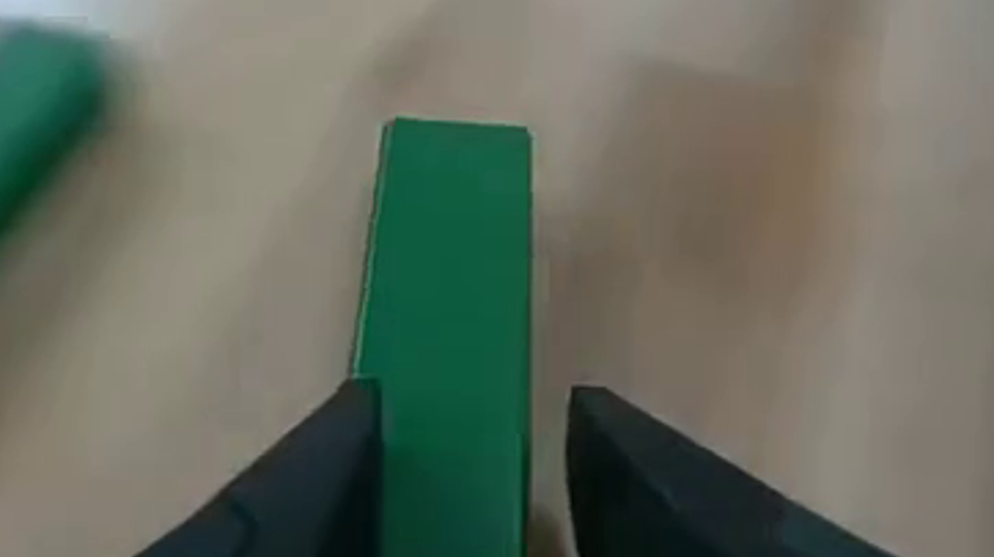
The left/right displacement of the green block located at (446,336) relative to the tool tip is 5 mm left.
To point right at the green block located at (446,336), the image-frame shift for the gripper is up.
